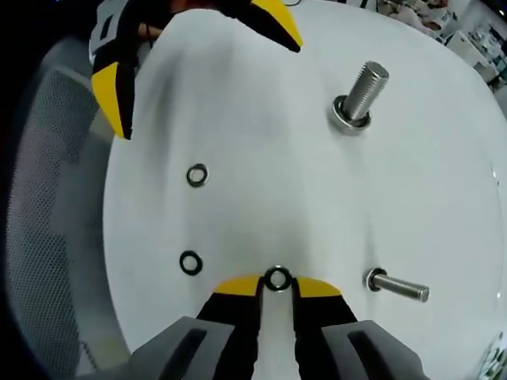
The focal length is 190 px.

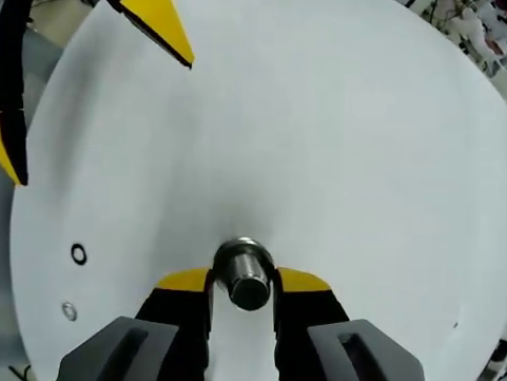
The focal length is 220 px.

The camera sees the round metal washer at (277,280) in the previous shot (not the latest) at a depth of 11.8 cm.
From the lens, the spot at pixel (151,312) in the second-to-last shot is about 11.8 cm away.
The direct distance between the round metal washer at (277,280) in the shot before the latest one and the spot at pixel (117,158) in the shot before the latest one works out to 19.1 cm.
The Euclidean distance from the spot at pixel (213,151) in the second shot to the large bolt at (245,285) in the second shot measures 9.9 cm.
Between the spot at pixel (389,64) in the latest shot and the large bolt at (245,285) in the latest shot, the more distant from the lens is the spot at pixel (389,64) in the latest shot.
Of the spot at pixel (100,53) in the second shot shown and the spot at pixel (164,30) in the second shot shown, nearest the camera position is the spot at pixel (164,30) in the second shot shown.
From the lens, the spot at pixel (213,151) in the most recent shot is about 15.6 cm away.
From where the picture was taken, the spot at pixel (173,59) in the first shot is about 19.1 cm away.
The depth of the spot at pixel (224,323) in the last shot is 14.8 cm.
